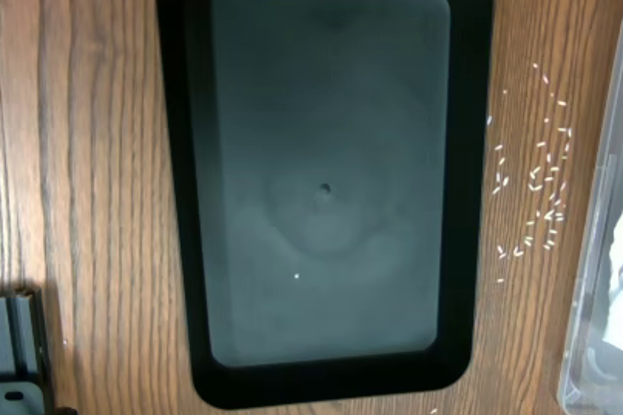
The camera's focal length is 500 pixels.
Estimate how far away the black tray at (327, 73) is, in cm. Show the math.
Physical span ≈ 20.6 cm
Edges: (176, 194), (480, 194)
Apparent span = 480 − 176 = 304 px
Depth = focal length × physical span ÷ apparent span = 500 × 20.6 ÷ 304 = 33.9 cm
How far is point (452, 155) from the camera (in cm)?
34.3
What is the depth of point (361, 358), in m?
0.372
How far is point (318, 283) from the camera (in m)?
0.351
